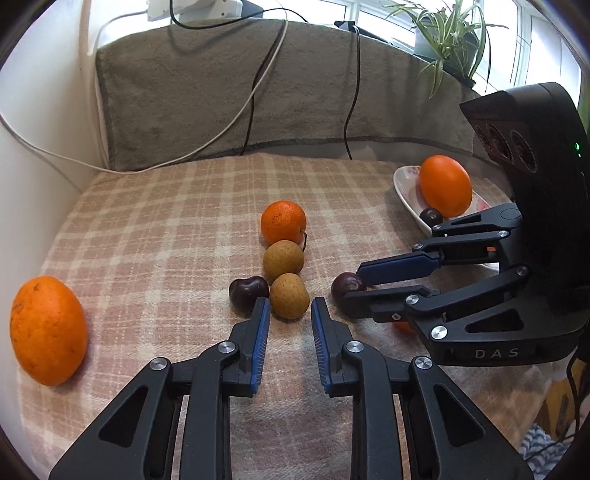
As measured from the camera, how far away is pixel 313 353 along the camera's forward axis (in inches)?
4.84

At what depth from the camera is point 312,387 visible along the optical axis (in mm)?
107

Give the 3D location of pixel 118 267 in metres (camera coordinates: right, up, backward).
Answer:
(-0.139, -0.018, -0.143)

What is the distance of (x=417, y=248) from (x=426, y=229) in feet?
0.150

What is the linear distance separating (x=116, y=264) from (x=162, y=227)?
54mm

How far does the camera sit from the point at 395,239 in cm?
20.0

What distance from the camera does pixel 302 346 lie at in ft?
0.413

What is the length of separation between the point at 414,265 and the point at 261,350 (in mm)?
107

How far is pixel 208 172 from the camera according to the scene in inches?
9.64

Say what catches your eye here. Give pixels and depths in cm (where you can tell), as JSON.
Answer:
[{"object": "mandarin", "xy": [283, 222], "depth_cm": 16.2}, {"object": "large orange", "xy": [48, 331]}, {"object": "grey towel", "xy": [207, 96], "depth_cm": 22.8}, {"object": "dark cherry", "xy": [248, 295], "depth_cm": 13.1}]

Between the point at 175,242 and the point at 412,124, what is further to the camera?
the point at 412,124

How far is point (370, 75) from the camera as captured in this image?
9.49 inches

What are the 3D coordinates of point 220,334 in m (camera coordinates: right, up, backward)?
(-0.042, -0.053, -0.124)

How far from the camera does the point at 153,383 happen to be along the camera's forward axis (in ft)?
0.179

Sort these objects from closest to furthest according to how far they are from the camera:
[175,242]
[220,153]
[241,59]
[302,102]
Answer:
[175,242]
[241,59]
[302,102]
[220,153]

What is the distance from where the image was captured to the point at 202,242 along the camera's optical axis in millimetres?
173

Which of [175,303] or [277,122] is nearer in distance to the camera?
[175,303]

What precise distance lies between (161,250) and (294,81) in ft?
0.832
